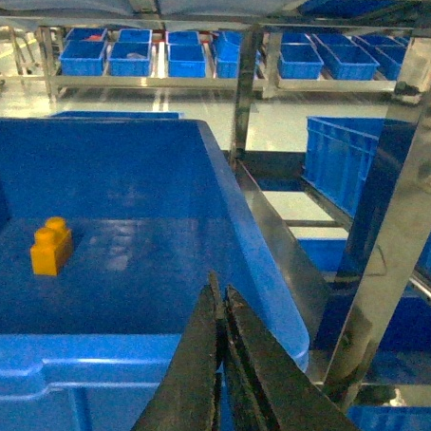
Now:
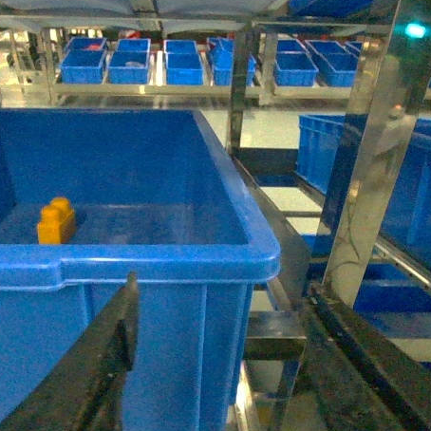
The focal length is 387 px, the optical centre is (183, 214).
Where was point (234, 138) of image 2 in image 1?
[240, 138]
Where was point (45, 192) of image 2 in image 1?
[40, 205]
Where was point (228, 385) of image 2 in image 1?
out of view
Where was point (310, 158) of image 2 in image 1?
[319, 163]
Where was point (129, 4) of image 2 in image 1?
[130, 5]
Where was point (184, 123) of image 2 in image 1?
[188, 135]
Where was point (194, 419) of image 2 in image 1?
out of view
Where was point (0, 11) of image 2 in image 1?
out of view
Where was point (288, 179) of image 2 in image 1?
[293, 184]
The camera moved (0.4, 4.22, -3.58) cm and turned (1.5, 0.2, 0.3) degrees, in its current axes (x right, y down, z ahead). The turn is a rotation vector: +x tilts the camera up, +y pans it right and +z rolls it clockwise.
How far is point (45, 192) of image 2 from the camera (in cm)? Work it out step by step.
Same point in image 1: (40, 205)
Lens distortion: small
Without the rotation = (40, 205) rotated by (-1.5, -0.2, -0.3) degrees = (38, 216)
Parallax in y = 216 - 192 = 24 px
Pixels from centre = 216 - 214 = 2 px
Depth = (focal length * move down - pixels from centre * move ahead) / parallax = (387 * 4.22 - 2 * (-3.58)) / 24 = (1633.14 - (-7.16)) / 24 = 1640.3 / 24 = 68.3 cm
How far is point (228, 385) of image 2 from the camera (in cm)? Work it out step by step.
Same point in image 1: out of view, so can't triangulate
Estimated depth ~ 26.0 cm
